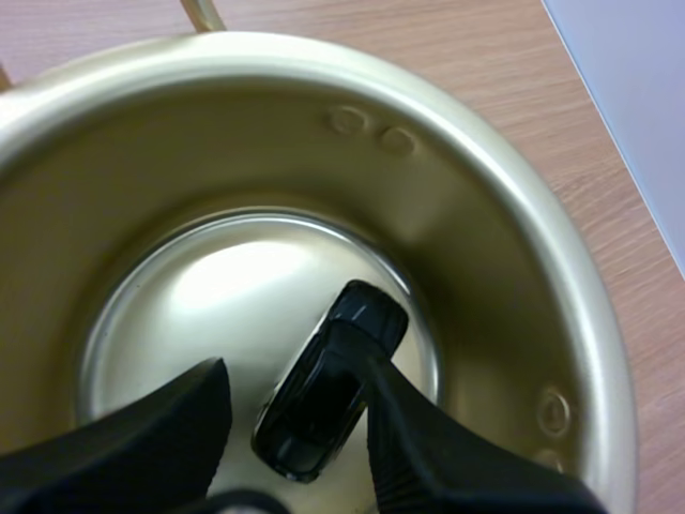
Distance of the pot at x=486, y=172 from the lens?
About 107 millimeters
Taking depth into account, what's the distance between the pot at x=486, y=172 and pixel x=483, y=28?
About 139 millimeters
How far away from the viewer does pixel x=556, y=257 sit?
About 104 millimeters
